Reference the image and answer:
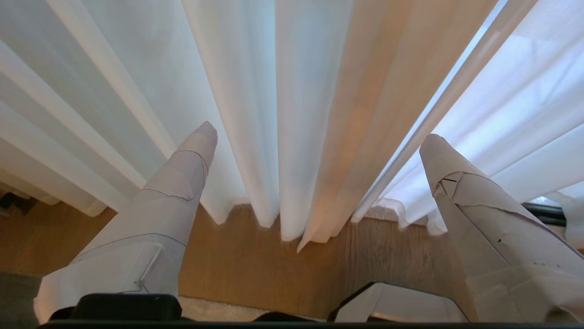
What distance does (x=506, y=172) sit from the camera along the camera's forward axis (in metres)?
0.762

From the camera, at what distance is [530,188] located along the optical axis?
78.3cm

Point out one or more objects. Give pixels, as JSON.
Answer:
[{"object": "curtains", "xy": [255, 114]}]

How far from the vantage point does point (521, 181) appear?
2.504 feet
